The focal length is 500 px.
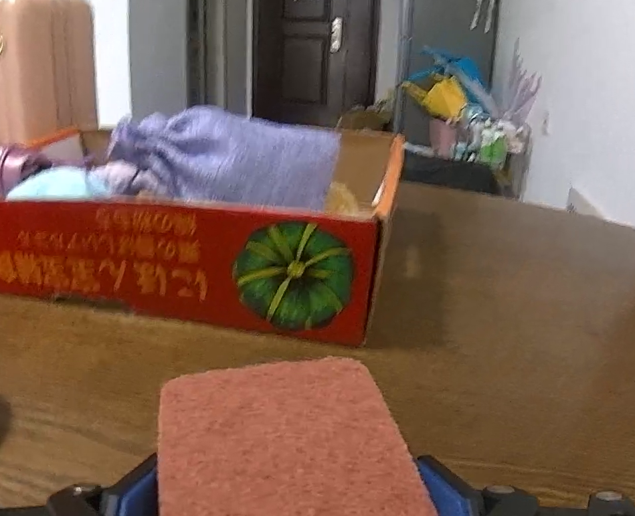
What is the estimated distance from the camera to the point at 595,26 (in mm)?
1153

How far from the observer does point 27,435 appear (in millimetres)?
179

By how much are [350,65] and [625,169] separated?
381.1cm

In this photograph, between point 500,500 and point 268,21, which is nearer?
point 500,500

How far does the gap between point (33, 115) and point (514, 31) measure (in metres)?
2.294

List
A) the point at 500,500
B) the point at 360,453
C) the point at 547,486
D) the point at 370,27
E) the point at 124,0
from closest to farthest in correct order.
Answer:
the point at 500,500 < the point at 360,453 < the point at 547,486 < the point at 124,0 < the point at 370,27

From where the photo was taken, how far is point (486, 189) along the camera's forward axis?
1089mm

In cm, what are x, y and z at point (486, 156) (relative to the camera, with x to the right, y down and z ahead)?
(63.2, -39.8, 178.1)

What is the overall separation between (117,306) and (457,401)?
0.193 metres

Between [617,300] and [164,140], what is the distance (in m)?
0.330

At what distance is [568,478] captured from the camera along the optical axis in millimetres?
175

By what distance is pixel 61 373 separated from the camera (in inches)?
8.59

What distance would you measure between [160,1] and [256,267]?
3.126 metres

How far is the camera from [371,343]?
258 mm

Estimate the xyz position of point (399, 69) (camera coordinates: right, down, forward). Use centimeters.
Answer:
(48.6, -112.7, 278.7)

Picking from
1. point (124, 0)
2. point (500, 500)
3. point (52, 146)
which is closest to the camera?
point (500, 500)

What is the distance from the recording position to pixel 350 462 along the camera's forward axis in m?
0.115

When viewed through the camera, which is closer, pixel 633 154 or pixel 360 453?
pixel 360 453

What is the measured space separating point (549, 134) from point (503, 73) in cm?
91.7

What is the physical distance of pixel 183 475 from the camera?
4.26 inches

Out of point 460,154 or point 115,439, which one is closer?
point 115,439

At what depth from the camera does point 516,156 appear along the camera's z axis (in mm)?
1846

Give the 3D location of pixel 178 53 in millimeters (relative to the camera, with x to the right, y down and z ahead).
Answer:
(-913, -1431, 3131)
